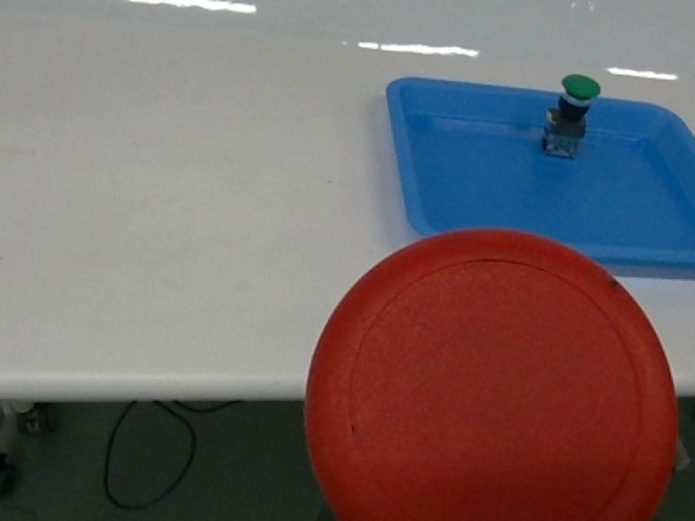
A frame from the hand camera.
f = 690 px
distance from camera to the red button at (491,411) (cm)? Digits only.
6.5

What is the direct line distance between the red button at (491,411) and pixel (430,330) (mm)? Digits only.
10

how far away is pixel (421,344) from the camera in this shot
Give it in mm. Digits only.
67

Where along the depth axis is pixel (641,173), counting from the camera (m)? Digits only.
0.689

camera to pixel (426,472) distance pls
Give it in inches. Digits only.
2.5

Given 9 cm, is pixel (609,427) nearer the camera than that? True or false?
True.

